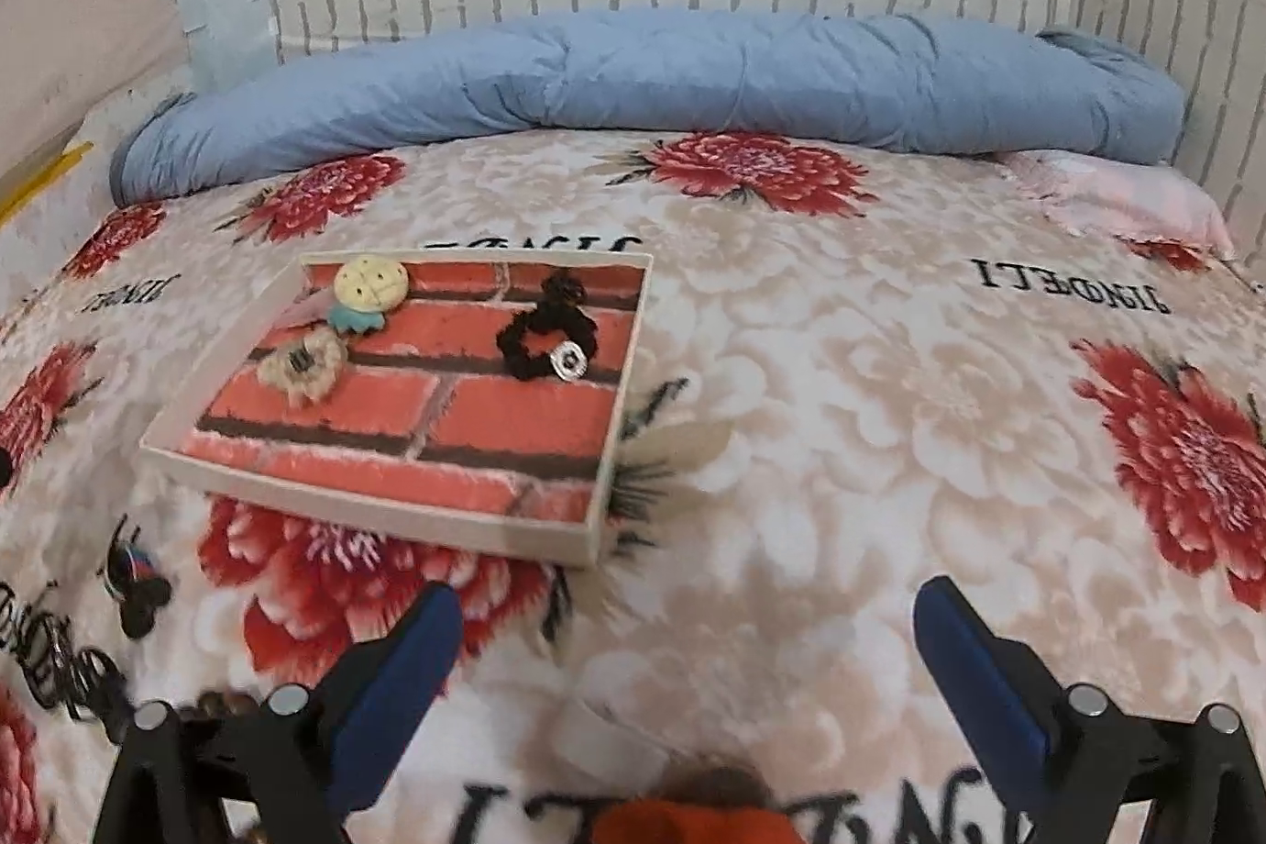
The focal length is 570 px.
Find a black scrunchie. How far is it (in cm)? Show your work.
Pixel: (558, 302)
Opposite edges: (496, 340), (584, 313)
Span in pixels = sqrt((584 - 496)^2 + (340 - 313)^2) = 92 px
Actual span ≈ 6.2 cm
Depth = focal length * actual span / span in pixels = 570 * 6.2 / 92 = 38.4 cm
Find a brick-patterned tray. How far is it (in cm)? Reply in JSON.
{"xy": [426, 442], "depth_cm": 30.9}
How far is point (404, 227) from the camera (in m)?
0.505
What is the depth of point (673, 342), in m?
0.383
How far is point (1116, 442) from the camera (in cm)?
31.7
